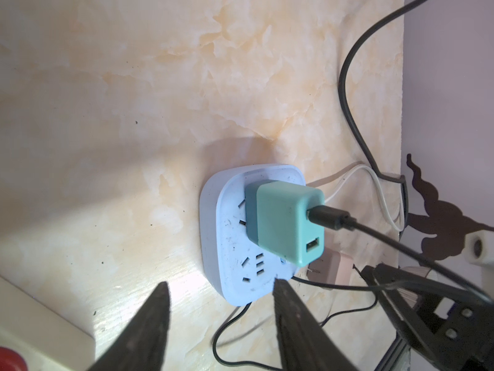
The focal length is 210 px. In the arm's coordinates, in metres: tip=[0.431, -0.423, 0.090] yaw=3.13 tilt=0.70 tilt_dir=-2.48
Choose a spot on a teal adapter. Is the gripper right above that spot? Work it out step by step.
Teal adapter: pixel (283, 222)
Spot straight below the gripper: (166, 247)
Gap right in the image ≈ 0.047 m
Gap up in the image ≈ 0.026 m
Image right, in the arm's axes = (cos(yaw), sin(yaw)) = (cos(3.13), sin(3.13)) = (-1.000, 0.012)
Image up, in the arm's axes = (-sin(yaw), cos(yaw)) = (-0.012, -1.000)
Move = gap right × image right + gap up × image up = 0.047 × (-1.000, 0.012) + 0.026 × (-0.012, -1.000) = (-0.047, -0.025) m
New position = tip + move = (0.431, -0.423) + (-0.047, -0.025) = (0.384, -0.448) m
Length of the move = √((-0.047)² + (-0.025)²) = 0.053 m
Lined up (within 0.02 m)? 0.053 ≥ 0.02, so no
